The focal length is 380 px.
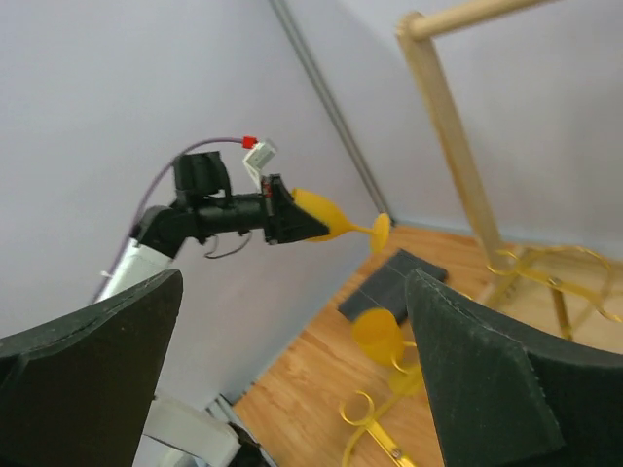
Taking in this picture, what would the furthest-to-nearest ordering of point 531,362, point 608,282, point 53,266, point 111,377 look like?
point 53,266 → point 608,282 → point 111,377 → point 531,362

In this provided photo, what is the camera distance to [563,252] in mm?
743

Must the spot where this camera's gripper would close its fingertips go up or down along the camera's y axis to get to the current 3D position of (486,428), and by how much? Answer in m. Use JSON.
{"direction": "down", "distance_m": 0.025}

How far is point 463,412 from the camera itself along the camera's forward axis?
9.6cm

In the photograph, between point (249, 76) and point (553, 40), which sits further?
point (249, 76)

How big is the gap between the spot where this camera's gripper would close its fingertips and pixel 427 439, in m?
0.631

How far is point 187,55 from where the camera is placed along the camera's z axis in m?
0.834

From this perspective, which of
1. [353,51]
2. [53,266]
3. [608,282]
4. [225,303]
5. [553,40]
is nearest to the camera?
[553,40]

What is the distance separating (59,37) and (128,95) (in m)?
0.146

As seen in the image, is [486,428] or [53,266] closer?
[486,428]

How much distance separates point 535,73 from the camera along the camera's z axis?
25.14 inches

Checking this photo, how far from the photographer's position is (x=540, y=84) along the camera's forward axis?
64.3 cm

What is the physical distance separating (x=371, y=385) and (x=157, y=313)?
742 millimetres

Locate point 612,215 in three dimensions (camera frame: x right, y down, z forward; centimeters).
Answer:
(58.1, -3.0, 71.5)

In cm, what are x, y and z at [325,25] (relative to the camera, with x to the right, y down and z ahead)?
(4.0, -48.3, 88.4)

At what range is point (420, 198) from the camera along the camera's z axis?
1080mm

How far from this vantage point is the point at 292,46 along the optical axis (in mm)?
974

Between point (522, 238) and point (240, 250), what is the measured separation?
0.689 meters

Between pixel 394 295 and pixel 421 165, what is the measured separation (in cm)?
34.3

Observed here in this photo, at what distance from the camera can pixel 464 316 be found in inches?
3.83

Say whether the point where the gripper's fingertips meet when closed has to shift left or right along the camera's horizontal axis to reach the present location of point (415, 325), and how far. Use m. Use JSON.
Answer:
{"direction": "right", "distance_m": 0.046}

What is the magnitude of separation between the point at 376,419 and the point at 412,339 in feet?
0.617

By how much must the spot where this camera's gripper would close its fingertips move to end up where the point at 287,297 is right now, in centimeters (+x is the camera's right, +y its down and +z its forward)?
(-5.3, 16.7, 92.0)

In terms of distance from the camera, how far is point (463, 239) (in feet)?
3.213

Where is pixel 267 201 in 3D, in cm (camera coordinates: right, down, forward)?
(-6.0, -4.3, 55.3)

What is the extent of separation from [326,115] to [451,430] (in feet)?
3.375

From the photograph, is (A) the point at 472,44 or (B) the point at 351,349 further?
(B) the point at 351,349
